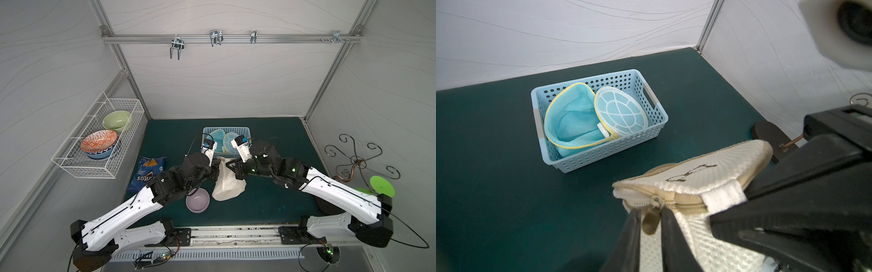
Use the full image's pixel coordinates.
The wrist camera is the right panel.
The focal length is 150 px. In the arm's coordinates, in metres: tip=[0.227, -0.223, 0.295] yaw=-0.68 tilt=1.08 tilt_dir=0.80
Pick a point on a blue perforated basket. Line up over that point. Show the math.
Blue perforated basket: at (587, 80)
Spot straight below the gripper: (628, 236)
Error right in the image ~ -0.150 m
Error up in the image ~ 0.343 m
Image right, in the arm's axes = (cos(yaw), sin(yaw)) = (cos(-0.68), sin(-0.68)) = (0.778, -0.629)
Image up, in the arm's axes = (-sin(yaw), cos(yaw)) = (0.629, 0.778)
Move = error right * image right + error up * image up = -0.150 * (0.778, -0.629) + 0.343 * (0.629, 0.778) = (0.099, 0.361) m
Target = tip + move = (0.227, -0.223) + (0.099, 0.361) = (0.326, 0.138) m
Distance to move = sqrt(0.099**2 + 0.361**2) = 0.374 m
Already lined up (within 0.02 m)? 0.374 >= 0.02, so no
